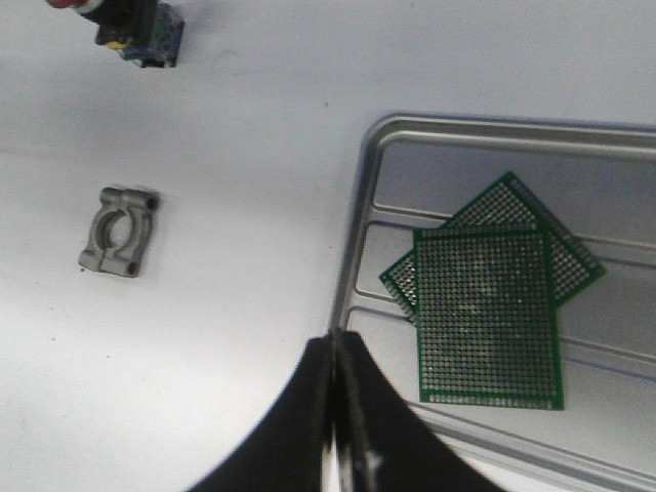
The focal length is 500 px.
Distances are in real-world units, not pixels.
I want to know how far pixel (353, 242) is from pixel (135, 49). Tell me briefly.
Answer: Around 18 cm, point to point.
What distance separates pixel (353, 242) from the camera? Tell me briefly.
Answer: Roughly 26 cm.
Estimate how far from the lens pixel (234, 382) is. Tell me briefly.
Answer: That's 28 cm.
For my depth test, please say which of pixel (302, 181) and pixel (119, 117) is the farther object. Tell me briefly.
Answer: Farther: pixel (119, 117)
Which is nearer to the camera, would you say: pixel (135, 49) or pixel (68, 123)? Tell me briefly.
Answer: Pixel (135, 49), I think.
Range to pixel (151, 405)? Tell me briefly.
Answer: Maybe 29 cm.
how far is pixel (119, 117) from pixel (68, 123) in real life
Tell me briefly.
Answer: Looks like 5 cm.
